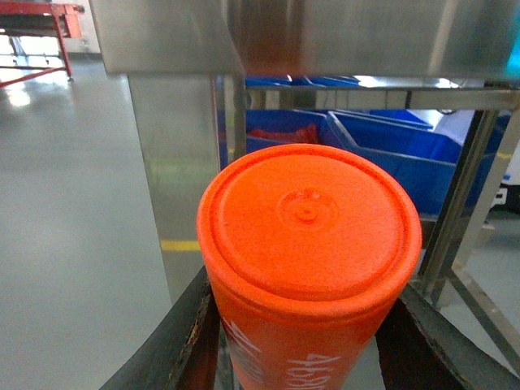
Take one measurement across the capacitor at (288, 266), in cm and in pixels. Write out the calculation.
Real span ≈ 4.0 cm
Opposite edges: (205, 266), (415, 266)
Span in pixels = 415 - 205 = 210 px
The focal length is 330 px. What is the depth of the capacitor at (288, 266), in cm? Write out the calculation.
Depth = focal length × real span / span in pixels = 330 × 4.0 / 210 = 6.3 cm
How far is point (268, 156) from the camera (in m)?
0.08
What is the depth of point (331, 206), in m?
0.07
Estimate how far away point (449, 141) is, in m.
1.14
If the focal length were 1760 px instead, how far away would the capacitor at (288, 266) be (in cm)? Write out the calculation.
Depth = focal length × real span / span in pixels = 1760 × 4.0 / 210 = 33.5 cm
